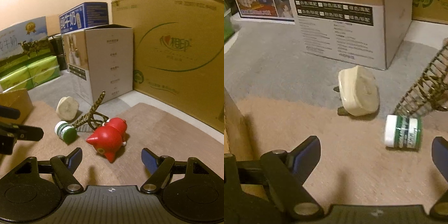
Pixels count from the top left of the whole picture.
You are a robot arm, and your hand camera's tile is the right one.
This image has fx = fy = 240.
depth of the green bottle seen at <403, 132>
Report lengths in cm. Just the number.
20.9
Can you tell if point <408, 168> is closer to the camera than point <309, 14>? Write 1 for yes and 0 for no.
1
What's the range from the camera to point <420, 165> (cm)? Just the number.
21.4
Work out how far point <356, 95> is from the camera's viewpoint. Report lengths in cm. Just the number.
23.4
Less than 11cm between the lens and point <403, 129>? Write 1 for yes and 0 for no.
0
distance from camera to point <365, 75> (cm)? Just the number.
25.0
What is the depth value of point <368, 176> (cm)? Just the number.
21.7
